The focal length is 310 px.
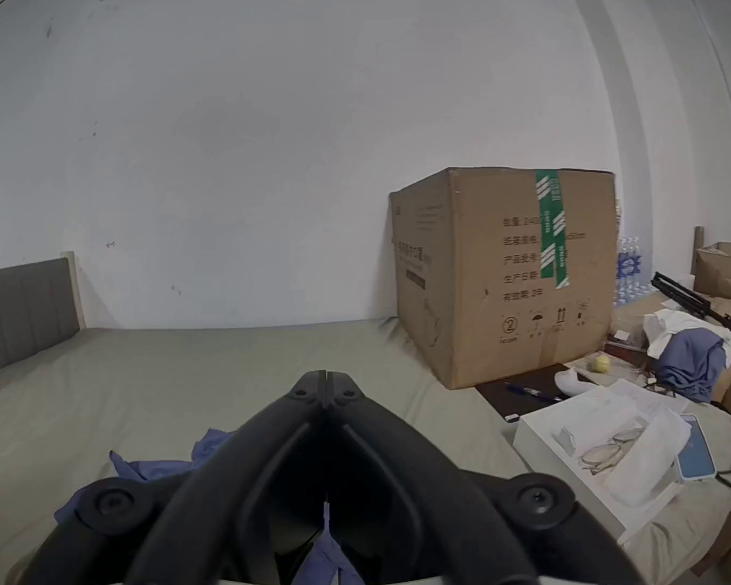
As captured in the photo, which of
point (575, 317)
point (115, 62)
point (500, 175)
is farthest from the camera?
point (115, 62)

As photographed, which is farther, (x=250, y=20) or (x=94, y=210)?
(x=94, y=210)

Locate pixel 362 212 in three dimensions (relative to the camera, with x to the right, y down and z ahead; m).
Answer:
(-0.010, -0.309, 1.172)

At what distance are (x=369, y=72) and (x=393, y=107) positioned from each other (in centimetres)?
18.4

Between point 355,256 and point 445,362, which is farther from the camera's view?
point 355,256

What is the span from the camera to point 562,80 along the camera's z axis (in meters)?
1.16

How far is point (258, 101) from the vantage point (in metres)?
1.01

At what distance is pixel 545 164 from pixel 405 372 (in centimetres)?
119.0

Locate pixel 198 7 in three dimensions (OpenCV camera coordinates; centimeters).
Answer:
(-73.9, -130.6, 84.1)

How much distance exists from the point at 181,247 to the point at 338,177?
71.0cm

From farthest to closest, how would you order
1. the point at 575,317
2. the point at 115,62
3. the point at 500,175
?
the point at 115,62 → the point at 575,317 → the point at 500,175

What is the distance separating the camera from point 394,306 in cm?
127.0

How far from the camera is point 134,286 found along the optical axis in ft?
3.60

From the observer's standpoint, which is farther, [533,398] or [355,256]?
[355,256]

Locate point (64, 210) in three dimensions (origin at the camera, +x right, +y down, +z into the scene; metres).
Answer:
(-1.447, -0.339, 0.952)

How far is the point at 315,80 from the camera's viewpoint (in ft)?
3.35

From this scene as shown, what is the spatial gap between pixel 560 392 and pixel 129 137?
1748 millimetres

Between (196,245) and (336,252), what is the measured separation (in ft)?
1.90

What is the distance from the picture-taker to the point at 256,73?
97.9cm

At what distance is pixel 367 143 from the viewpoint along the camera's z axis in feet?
3.65

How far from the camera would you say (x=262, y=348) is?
0.96 metres

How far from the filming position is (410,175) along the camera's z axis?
1.17m

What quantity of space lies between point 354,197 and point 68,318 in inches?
55.88
